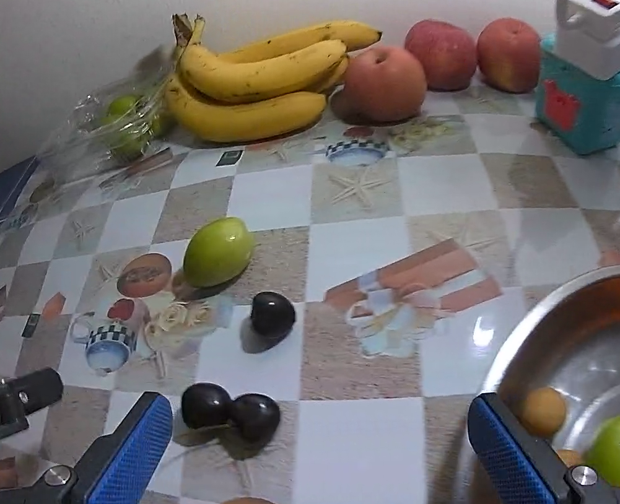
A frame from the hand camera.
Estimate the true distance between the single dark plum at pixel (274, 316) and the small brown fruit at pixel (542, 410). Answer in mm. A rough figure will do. Approx. 150mm
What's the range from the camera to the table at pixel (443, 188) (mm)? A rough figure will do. Approx. 262mm
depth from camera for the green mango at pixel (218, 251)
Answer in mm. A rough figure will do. Approx. 233mm
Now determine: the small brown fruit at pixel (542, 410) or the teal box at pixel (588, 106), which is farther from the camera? The teal box
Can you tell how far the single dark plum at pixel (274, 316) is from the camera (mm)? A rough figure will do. Approx. 208mm
